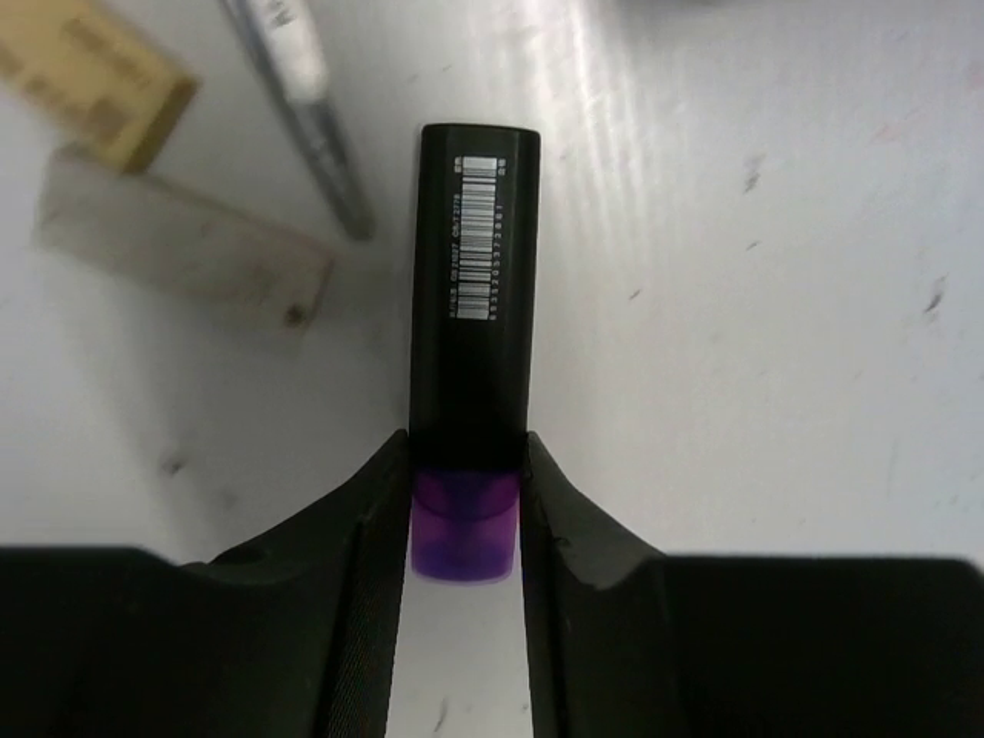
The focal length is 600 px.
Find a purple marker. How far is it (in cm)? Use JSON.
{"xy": [480, 169], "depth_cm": 11.9}
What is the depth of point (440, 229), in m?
0.122
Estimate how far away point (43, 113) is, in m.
0.107
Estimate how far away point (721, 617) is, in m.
0.033
